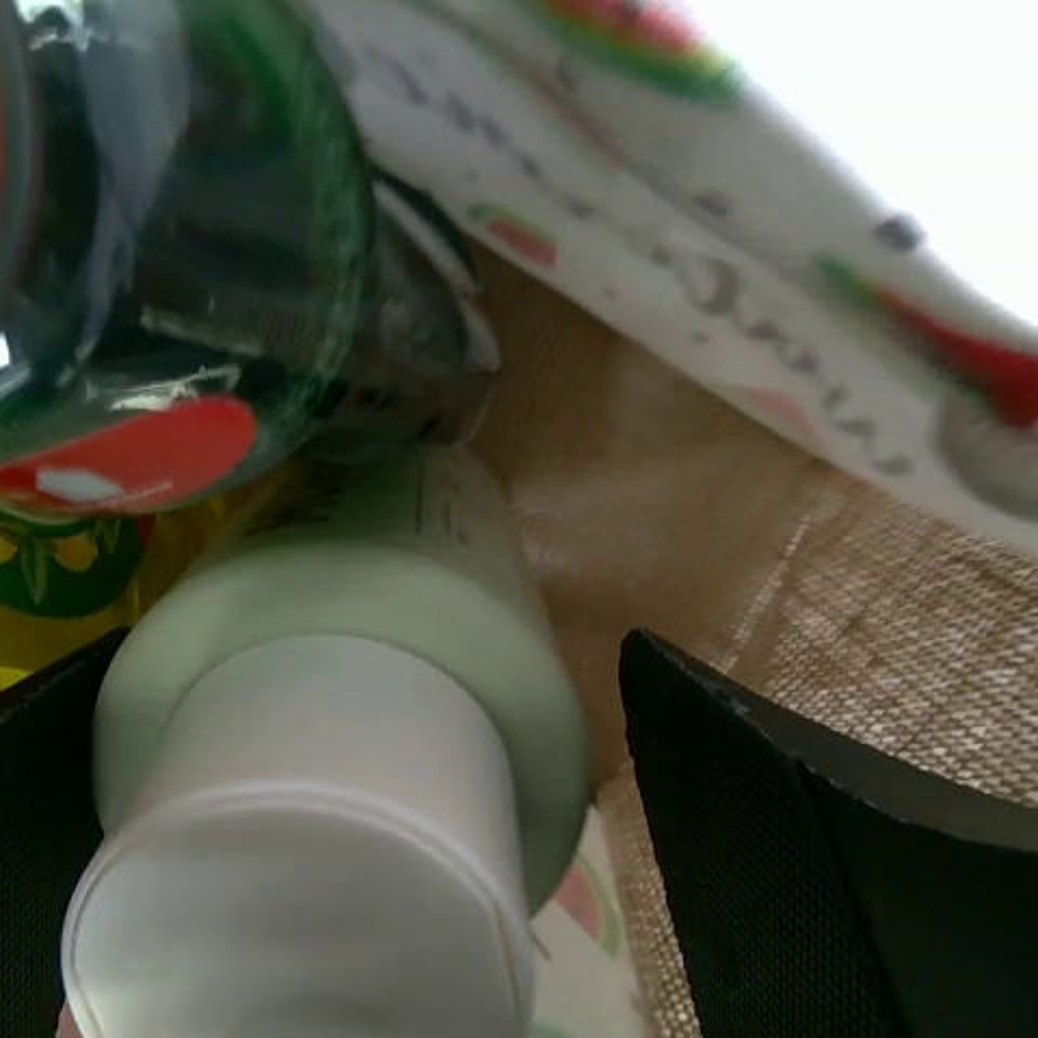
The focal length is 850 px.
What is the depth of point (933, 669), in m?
0.135
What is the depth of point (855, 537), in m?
0.176
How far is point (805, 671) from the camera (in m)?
0.163
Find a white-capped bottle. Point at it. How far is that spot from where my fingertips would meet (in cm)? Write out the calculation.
Where the fingertips would meet: at (376, 641), depth ≈ 14.9 cm
White-capped bottle: at (334, 755), depth ≈ 8.2 cm
Forward = object depth - fingertip depth = 8.2 - 14.9 = -6.7 cm
Right of the fingertips ≈ -0.3 cm
Down from the fingertips ≈ 0.2 cm
Distance = √(forward² + right² + down²) = √((-6.7)² + (-0.3)² + 0.2²) = 6.7 cm
